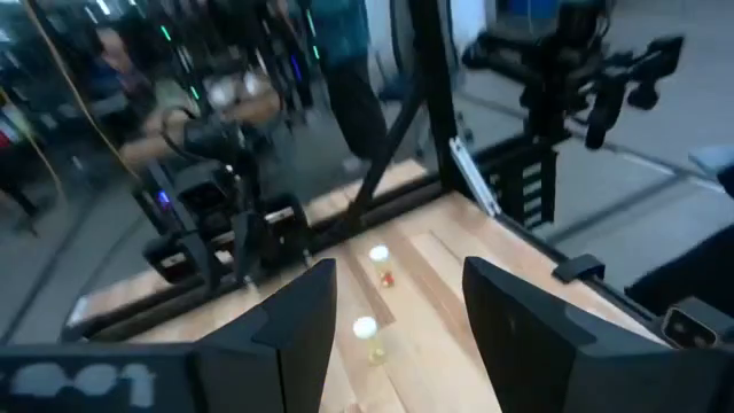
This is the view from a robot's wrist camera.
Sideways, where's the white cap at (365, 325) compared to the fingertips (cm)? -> Left: 1.7 cm.
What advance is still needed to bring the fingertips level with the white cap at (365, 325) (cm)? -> Around 26.3 cm.
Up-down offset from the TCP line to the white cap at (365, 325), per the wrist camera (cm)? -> Down: 21.6 cm.
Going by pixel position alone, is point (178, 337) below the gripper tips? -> Yes.
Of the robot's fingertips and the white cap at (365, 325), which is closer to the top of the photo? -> The robot's fingertips.
